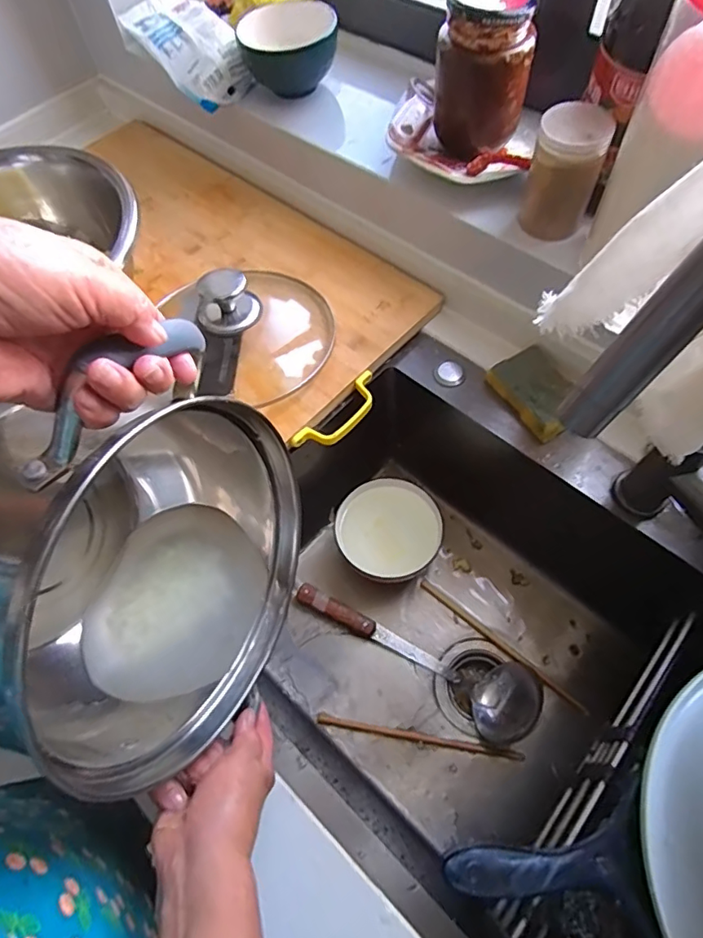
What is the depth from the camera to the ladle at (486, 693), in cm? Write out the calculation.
Opposite edges: (307, 583), (517, 742)
Real size parallel to the image plane ≈ 32.0 cm
Size in pixels = √((517 - 307)² + (742 - 583)²) = 263 px
Focal length ≈ 530 px
Depth = focal length · real size / size in pixels = 530 · 32.0 / 263 = 64.5 cm
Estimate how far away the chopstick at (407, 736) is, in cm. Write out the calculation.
Opposite edges: (315, 718), (524, 757)
Real size parallel to the image plane ≈ 24.8 cm
Size in pixels = √((524 - 315)² + (757 - 718)²) = 213 px
Depth = focal length · real size / size in pixels = 530 · 24.8 / 213 = 61.7 cm
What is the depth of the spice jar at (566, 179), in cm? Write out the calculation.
Opposite edges: (586, 102), (540, 240)
Real size parallel to the image plane ≈ 14.2 cm
Size in pixels = √((586 - 540)² + (240 - 102)²) = 145 px
Depth = focal length · real size / size in pixels = 530 · 14.2 / 145 = 51.9 cm
